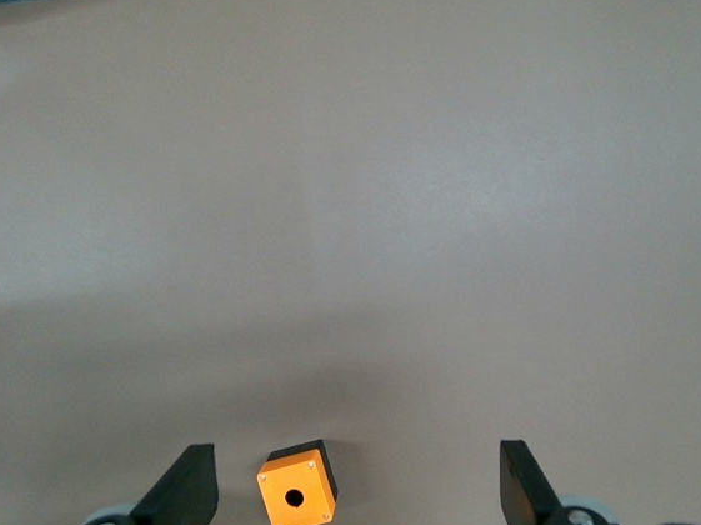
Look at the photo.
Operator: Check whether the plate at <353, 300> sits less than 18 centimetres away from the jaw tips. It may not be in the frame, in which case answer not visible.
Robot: not visible
